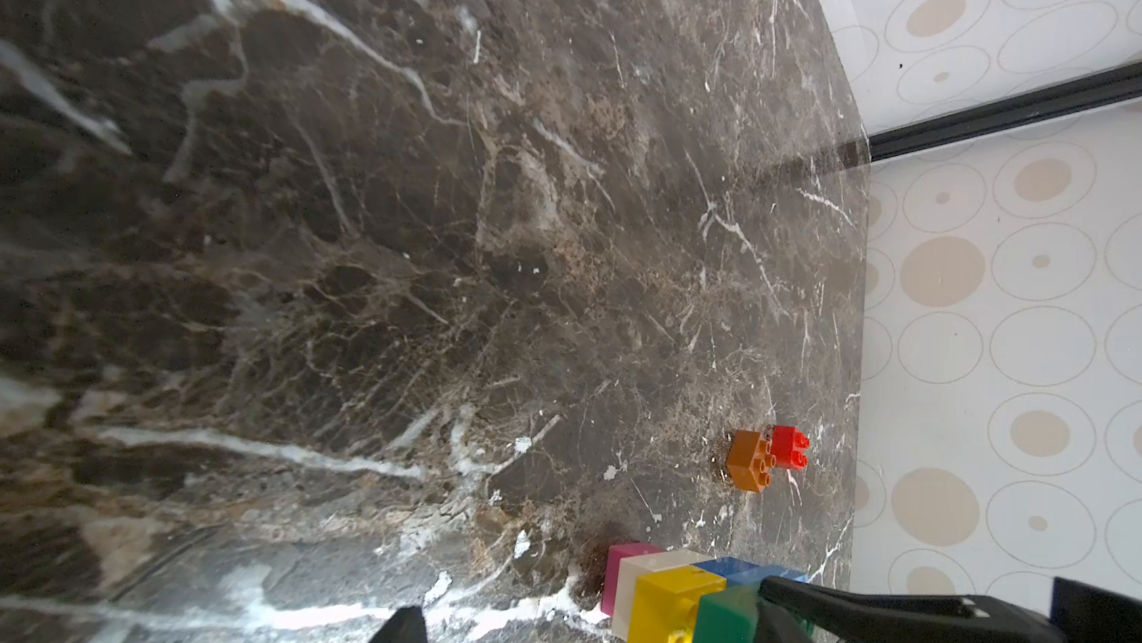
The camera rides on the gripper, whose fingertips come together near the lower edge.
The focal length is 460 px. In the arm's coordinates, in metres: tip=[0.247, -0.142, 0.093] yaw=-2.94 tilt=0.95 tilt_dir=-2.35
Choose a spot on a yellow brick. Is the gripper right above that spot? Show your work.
Yellow brick: at (667, 614)
Where the gripper would land: (393, 538)
Error right in the image: about 0.082 m
Error up in the image: about -0.037 m
Image right, in the arm's axes = (cos(yaw), sin(yaw)) = (cos(-2.94), sin(-2.94)) = (-0.980, -0.200)
Image up, in the arm's axes = (-sin(yaw), cos(yaw)) = (0.200, -0.980)
Move = error right * image right + error up * image up = 0.082 * (-0.980, -0.200) + (-0.037) * (0.200, -0.980) = (-0.088, 0.020) m
New position = tip + move = (0.247, -0.142) + (-0.088, 0.020) = (0.159, -0.122) m
Distance to move = sqrt((-0.088)^2 + 0.020^2) = 0.090 m
Lined up (within 0.02 m)? 0.090 >= 0.02, so no
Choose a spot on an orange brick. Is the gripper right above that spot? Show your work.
Orange brick: at (749, 461)
Where the gripper would land: (393, 538)
Error right in the image: about 0.257 m
Error up in the image: about -0.010 m (measured parallel to the ground, though from here the point appears above the landing spot)
Image right, in the arm's axes = (cos(yaw), sin(yaw)) = (cos(-2.94), sin(-2.94)) = (-0.980, -0.200)
Image up, in the arm's axes = (-sin(yaw), cos(yaw)) = (0.200, -0.980)
Move = error right * image right + error up * image up = 0.257 * (-0.980, -0.200) + (-0.010) * (0.200, -0.980) = (-0.254, -0.042) m
New position = tip + move = (0.247, -0.142) + (-0.254, -0.042) = (-0.007, -0.184) m
Distance to move = sqrt((-0.254)^2 + (-0.042)^2) = 0.257 m
Lined up (within 0.02 m)? 0.257 >= 0.02, so no
